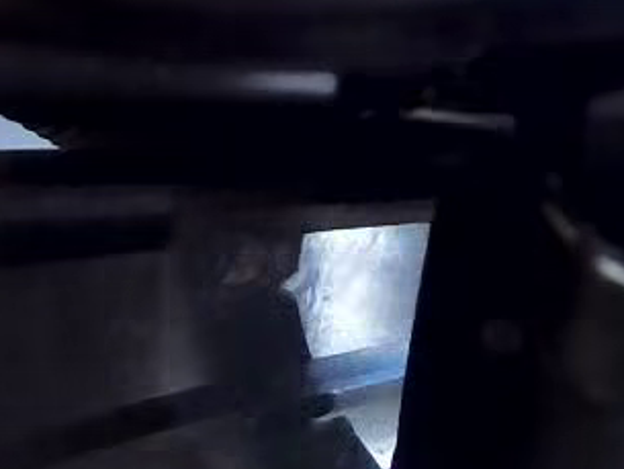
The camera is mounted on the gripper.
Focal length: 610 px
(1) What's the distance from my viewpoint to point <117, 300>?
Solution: Depth: 2.4in.
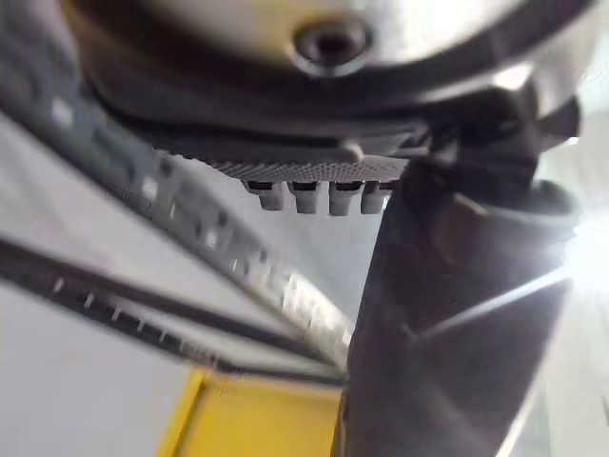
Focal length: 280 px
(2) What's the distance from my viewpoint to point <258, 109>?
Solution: Depth: 2.0in.
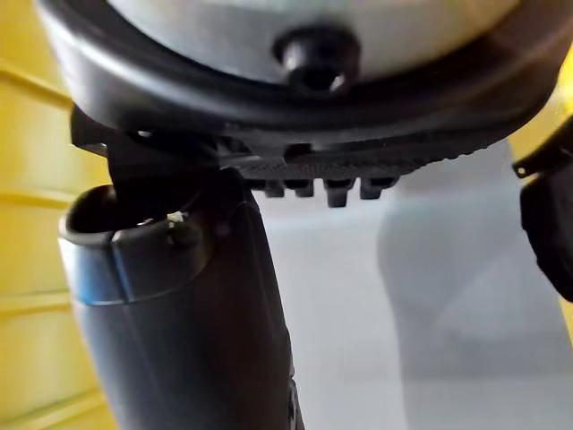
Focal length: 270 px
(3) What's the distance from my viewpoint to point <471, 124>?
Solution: Depth: 2.5in.
